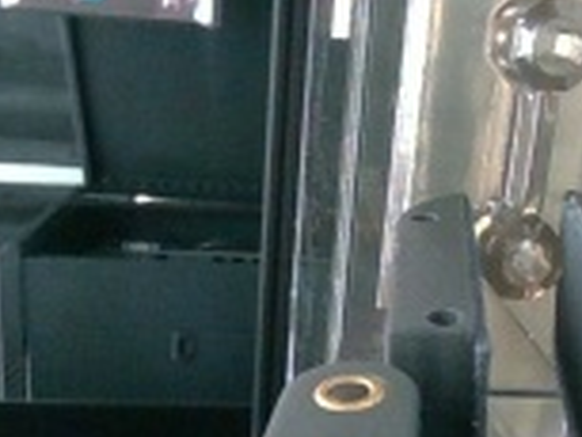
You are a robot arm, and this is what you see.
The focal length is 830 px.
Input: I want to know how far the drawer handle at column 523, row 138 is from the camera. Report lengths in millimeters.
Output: About 111 millimeters.
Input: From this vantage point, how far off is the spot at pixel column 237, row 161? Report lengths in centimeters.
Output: The depth is 158.1 centimeters.
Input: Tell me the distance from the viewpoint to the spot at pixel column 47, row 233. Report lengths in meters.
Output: The depth is 1.360 meters.
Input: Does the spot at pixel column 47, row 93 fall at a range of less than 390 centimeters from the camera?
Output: Yes
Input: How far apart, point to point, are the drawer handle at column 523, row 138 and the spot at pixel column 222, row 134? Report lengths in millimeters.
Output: Just about 1478 millimeters.
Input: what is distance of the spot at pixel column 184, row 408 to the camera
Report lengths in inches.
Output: Roughly 43.5 inches.
